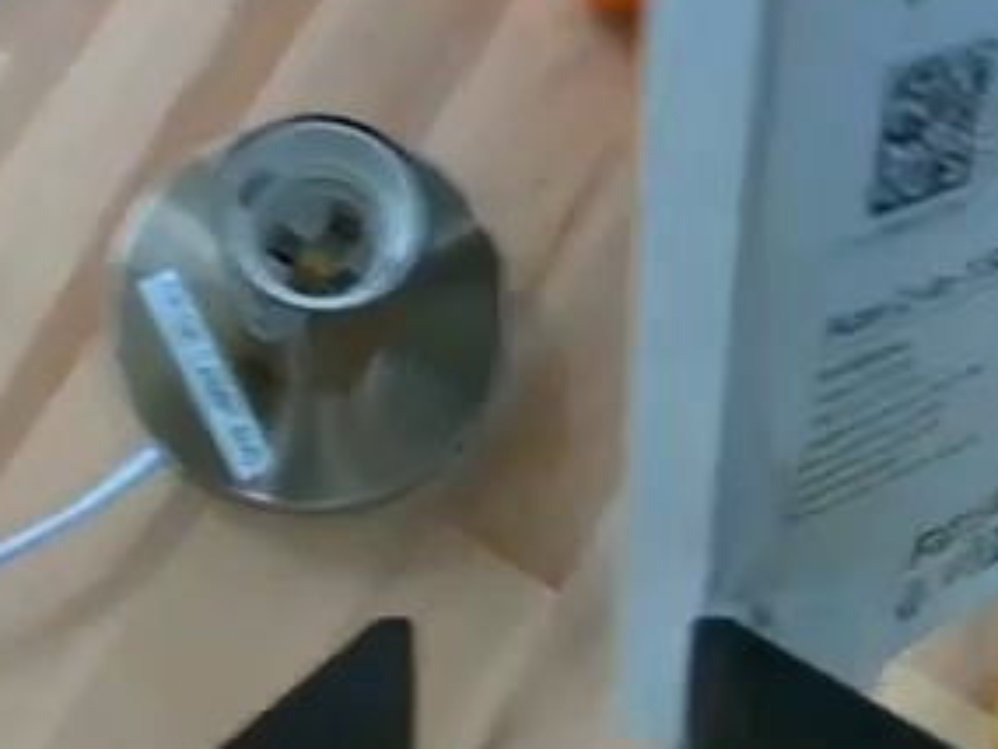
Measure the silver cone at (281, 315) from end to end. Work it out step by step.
Actual size ≈ 9.4 cm
Opposite edges: (113, 315), (499, 315)
Size in the image = 499 − 113 = 386 px
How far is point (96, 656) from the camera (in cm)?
27.4
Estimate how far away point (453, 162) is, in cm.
30.7
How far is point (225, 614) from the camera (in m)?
0.28
